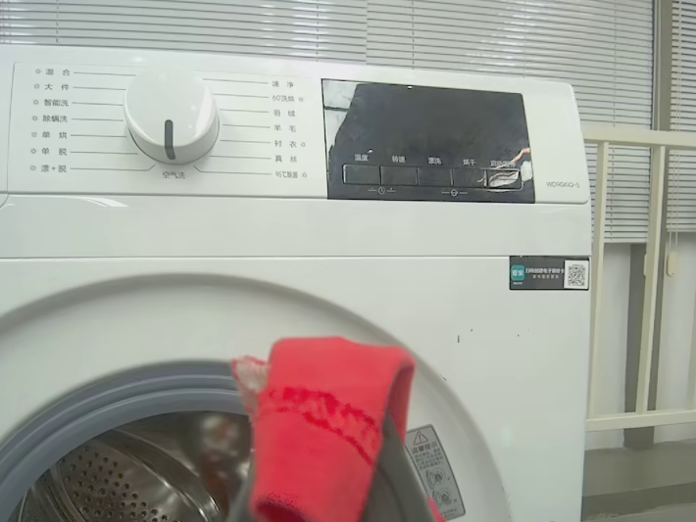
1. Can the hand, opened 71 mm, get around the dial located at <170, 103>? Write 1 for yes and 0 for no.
1
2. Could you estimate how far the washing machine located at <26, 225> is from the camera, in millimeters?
281 mm.
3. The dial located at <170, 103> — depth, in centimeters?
28.0 cm.
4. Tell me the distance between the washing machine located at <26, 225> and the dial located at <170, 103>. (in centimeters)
11.2 cm.
